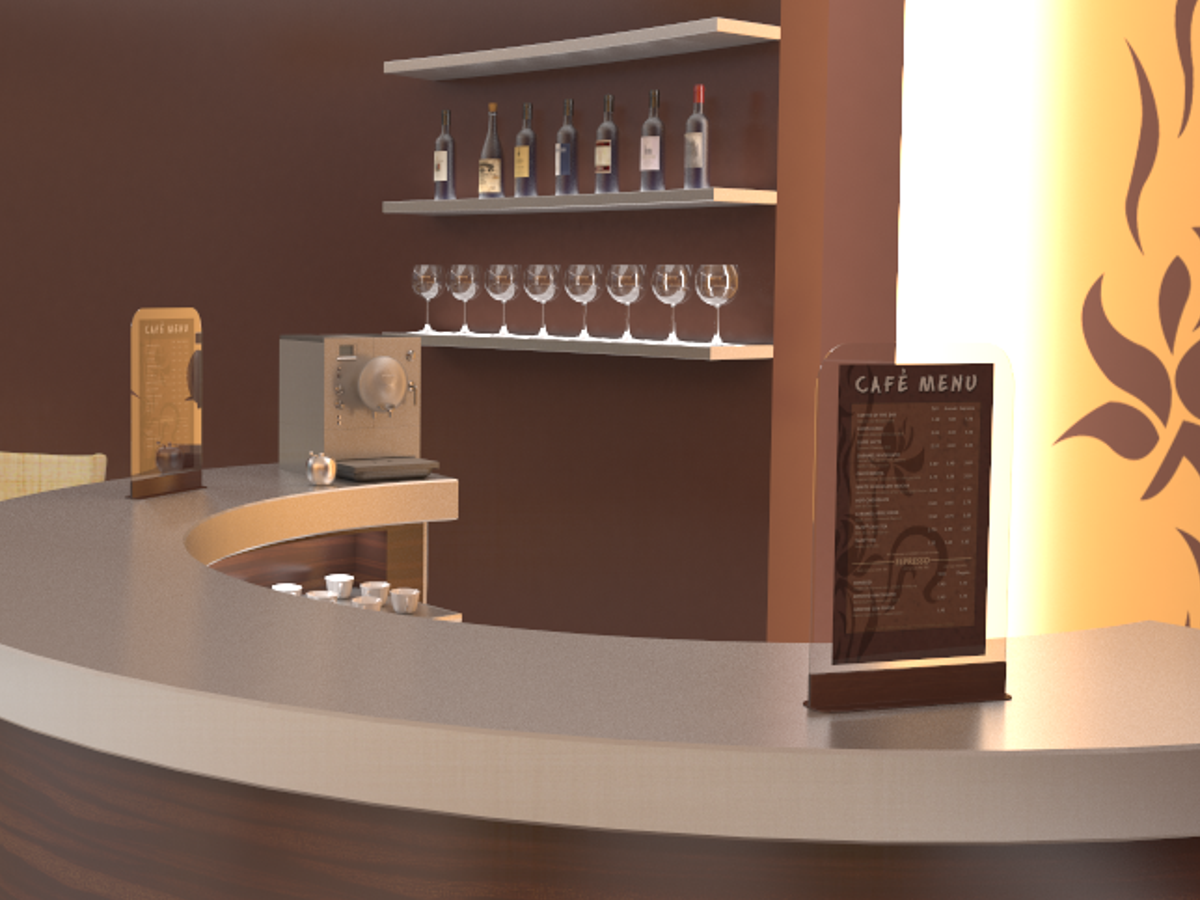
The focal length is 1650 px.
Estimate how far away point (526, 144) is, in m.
5.05
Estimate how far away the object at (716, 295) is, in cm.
454.4
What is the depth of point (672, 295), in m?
4.62
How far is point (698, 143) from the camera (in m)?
4.55
